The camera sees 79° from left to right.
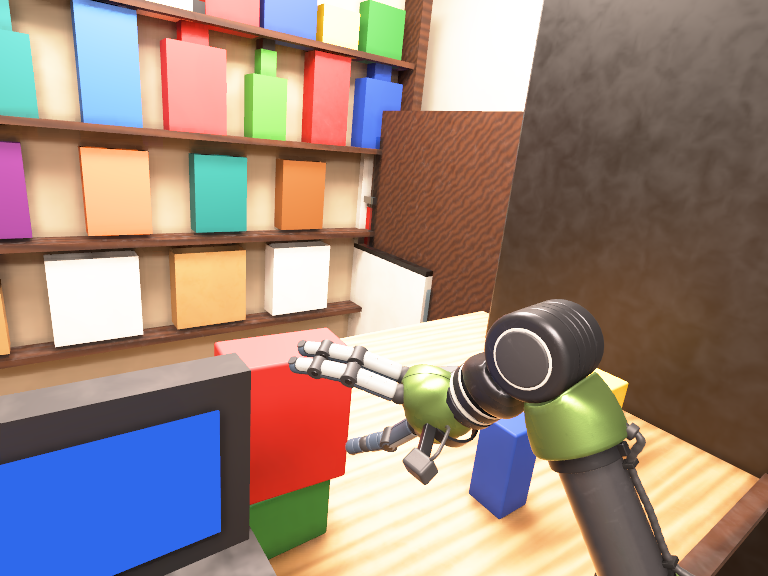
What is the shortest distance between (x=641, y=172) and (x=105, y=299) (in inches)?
87.10

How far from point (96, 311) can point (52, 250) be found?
337mm

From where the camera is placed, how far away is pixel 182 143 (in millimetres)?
2274

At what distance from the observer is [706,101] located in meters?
1.047

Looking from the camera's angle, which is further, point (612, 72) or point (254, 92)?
point (254, 92)

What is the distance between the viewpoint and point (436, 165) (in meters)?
2.430

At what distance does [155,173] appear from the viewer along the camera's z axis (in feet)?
7.358

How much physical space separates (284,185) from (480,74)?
128.7cm

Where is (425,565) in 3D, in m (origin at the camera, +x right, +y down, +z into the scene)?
(0.066, 0.442, 0.742)

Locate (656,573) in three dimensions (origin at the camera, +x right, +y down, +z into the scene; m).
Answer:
(0.196, 0.205, 0.334)

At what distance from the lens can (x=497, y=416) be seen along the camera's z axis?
0.394m

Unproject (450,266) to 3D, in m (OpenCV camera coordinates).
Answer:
(0.346, -0.112, 2.423)

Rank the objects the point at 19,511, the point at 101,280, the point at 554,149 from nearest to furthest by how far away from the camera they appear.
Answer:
the point at 19,511 → the point at 554,149 → the point at 101,280

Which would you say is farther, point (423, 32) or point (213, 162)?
point (423, 32)

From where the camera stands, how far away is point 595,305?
1.309m

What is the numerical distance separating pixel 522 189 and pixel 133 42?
67.52 inches

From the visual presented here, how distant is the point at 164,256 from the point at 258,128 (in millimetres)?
809

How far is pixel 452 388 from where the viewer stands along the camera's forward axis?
1.388 ft

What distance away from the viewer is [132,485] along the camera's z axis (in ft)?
1.228

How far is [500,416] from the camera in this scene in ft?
1.285

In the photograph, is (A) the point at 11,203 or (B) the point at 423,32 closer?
(A) the point at 11,203

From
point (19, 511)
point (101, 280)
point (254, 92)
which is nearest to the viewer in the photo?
point (19, 511)

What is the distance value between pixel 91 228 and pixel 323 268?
121.0cm
